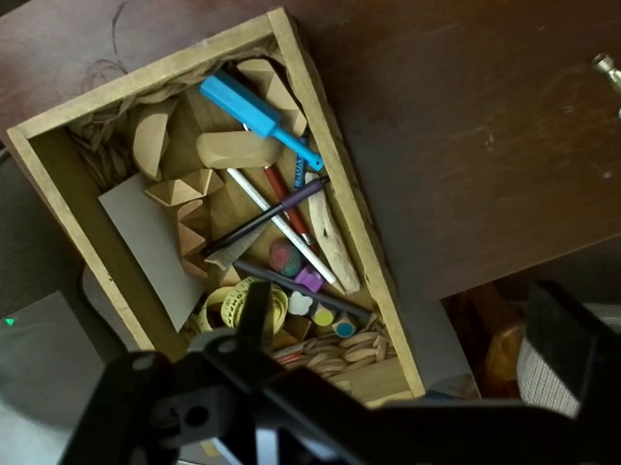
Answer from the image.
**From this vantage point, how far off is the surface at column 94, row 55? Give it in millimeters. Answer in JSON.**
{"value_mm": 393}

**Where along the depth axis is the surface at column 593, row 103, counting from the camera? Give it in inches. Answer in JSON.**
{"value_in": 15.1}

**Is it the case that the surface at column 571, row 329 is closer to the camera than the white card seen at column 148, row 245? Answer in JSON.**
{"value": true}

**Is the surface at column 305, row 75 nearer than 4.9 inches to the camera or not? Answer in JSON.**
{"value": false}

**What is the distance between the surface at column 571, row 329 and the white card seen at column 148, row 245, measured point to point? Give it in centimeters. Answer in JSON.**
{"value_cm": 34.1}

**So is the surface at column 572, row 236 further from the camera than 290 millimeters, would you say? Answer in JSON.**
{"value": true}

